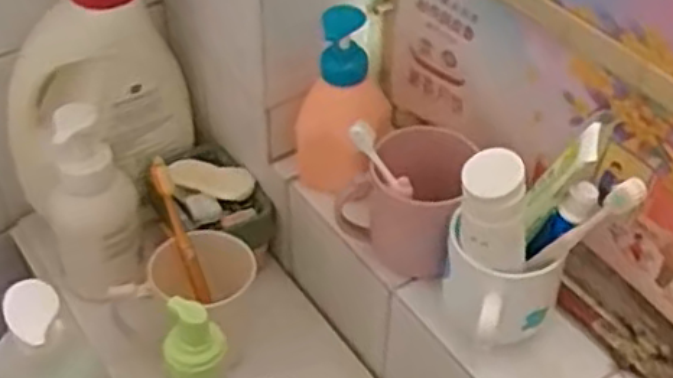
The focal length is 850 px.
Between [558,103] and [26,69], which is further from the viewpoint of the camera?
[26,69]

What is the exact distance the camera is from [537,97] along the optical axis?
638 millimetres

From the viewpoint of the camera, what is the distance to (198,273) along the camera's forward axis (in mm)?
731

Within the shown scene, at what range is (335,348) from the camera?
78.4cm

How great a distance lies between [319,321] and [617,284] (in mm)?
287

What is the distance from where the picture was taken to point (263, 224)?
0.80 meters

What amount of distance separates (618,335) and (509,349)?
0.266 ft

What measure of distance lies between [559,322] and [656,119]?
0.17 metres

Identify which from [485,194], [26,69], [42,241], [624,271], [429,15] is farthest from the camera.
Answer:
[42,241]

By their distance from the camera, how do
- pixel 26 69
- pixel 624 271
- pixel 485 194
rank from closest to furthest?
pixel 485 194
pixel 624 271
pixel 26 69

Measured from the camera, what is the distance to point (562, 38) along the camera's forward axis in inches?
23.37

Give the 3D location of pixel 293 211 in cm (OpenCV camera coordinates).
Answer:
(-3.9, 2.0, 77.6)

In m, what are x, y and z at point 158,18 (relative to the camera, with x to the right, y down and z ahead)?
(-0.178, -0.171, 0.861)

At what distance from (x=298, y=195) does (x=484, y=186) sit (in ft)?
0.93

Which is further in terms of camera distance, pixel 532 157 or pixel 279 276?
pixel 279 276

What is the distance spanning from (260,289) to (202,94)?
19.7 centimetres

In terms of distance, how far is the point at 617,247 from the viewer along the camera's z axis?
0.62 meters

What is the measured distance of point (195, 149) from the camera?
86.8cm

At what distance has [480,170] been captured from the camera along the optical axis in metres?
0.52

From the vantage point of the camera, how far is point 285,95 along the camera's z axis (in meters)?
0.74

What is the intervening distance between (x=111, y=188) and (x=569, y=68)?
15.38 inches

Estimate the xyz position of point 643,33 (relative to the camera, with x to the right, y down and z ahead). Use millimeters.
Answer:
(191, -96, 529)

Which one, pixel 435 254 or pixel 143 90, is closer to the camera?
pixel 435 254
